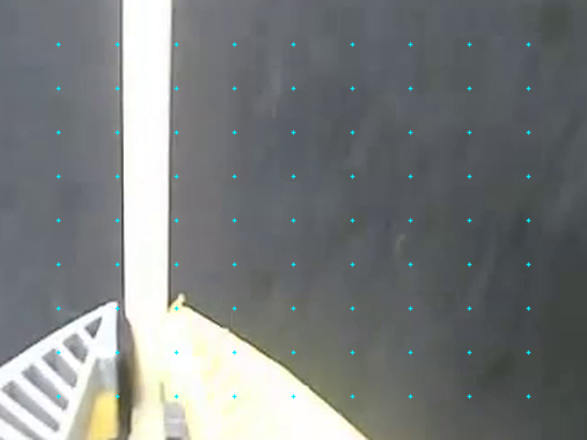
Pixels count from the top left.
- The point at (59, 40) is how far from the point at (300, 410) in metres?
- Between the point at (300, 410) and the point at (59, 40), the distance is 0.240 m.
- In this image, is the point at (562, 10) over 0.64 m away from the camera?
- no
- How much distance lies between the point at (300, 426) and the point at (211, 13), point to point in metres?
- The real-world distance between the point at (300, 426) and the point at (211, 13) is approximately 0.236 m.
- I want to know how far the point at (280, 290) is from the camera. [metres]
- The estimated depth of the point at (280, 290) from the camera is 0.306 m.
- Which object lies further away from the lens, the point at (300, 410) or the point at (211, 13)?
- Between the point at (300, 410) and the point at (211, 13), the object deeper in the scene is the point at (211, 13).
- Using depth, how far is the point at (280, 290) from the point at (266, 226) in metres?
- The distance separating the point at (280, 290) and the point at (266, 226) is roughly 0.024 m.
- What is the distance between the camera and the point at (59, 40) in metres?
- Seen from the camera, the point at (59, 40) lies at a depth of 0.313 m.
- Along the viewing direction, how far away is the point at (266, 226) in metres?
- From the viewpoint of this photo, the point at (266, 226) is 0.308 m away.
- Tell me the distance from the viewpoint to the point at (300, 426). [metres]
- In this image, the depth of the point at (300, 426) is roughly 0.108 m.
